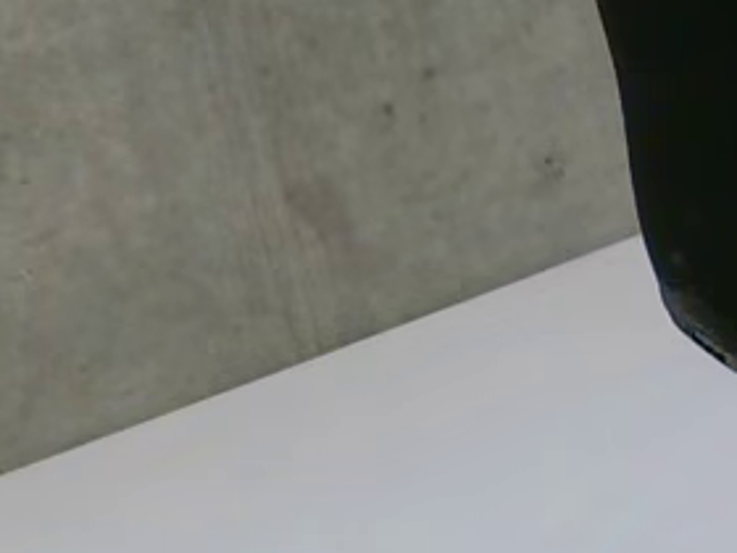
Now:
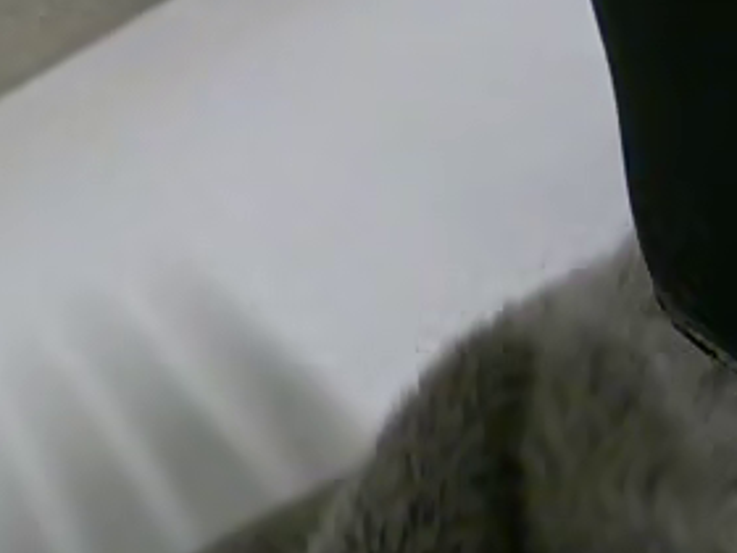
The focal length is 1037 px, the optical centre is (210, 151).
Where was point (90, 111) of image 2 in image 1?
[183, 493]
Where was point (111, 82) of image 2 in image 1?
[207, 463]
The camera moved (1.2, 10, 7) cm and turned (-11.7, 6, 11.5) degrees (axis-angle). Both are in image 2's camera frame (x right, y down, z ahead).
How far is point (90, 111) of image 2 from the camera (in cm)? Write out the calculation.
In image 1: (183, 493)
Lens distortion: small
With the camera's turn undone = (183, 493) rotated by (11.7, -6, -11.5) degrees = (123, 282)
Shift in y = 282 - 111 = 171 px
Pixels from centre = 282 - 151 = 131 px
Depth = (focal length * move down - pixels from centre * move ahead) / shift = (1037 * 10 - 131 * 7) / 171 = (10370 - 917) / 171 = 9453 / 171 = 55.3 cm
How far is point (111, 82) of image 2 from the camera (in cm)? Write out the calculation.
In image 1: (207, 463)
Lens distortion: small
With the camera's turn undone = (207, 463) rotated by (11.7, -6, -11.5) degrees = (140, 250)
Shift in y = 250 - 82 = 168 px
Pixels from centre = 250 - 151 = 99 px
Depth = (focal length * move down - pixels from centre * move ahead) / shift = (1037 * 10 - 99 * 7) / 168 = (10370 - 693) / 168 = 9677 / 168 = 57.6 cm
